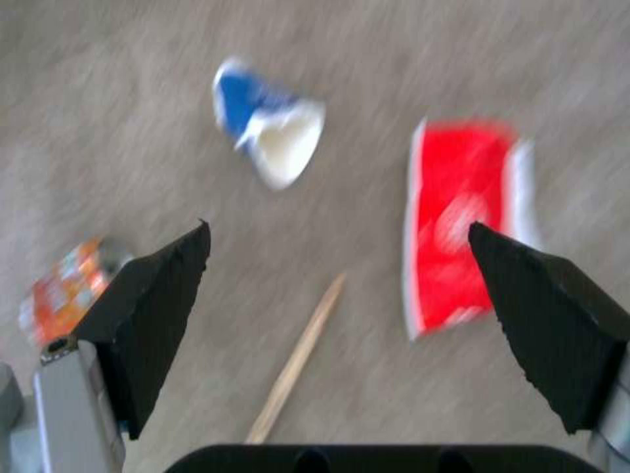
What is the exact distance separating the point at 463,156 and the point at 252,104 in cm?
23.0

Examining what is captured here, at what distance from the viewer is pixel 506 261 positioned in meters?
0.102

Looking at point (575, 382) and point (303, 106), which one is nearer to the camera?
point (575, 382)

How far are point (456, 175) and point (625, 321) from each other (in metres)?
0.241

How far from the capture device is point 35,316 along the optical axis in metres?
0.338

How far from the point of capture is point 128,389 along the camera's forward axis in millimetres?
73

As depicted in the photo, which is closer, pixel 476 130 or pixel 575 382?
pixel 575 382

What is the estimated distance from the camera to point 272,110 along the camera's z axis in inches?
13.97

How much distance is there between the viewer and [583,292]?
3.16 inches

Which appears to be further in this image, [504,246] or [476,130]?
[476,130]

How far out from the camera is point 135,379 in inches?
2.97

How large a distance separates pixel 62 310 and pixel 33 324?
0.032m

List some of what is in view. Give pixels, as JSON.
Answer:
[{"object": "stick", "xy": [296, 361]}]

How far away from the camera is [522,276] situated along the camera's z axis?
9.5cm

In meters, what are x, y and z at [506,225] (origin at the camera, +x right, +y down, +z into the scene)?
(0.177, -0.007, 0.292)

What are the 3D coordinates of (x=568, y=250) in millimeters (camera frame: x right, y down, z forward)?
(229, 10, 284)

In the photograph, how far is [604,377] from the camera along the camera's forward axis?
7.0 cm
